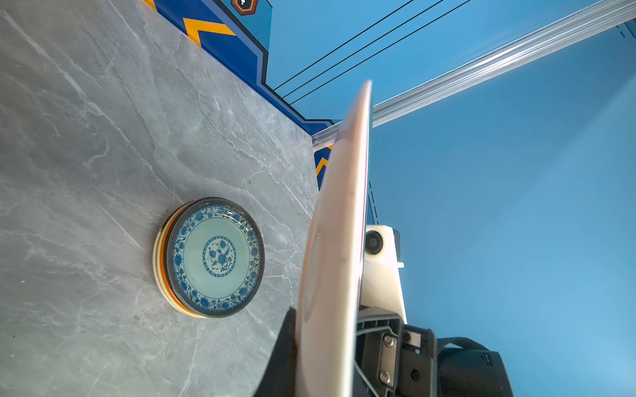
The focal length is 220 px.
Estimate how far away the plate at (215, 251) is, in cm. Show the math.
Actual span ~ 14.8 cm
Opposite edges: (164, 255), (264, 259)
Span in pixels = sqrt((264 - 164)**2 + (259 - 255)**2) = 100 px
Distance = focal length * actual span / span in pixels = 220 * 14.8 / 100 = 32.6 cm
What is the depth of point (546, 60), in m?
0.529
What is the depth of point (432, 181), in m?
0.619
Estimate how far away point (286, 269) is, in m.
0.488
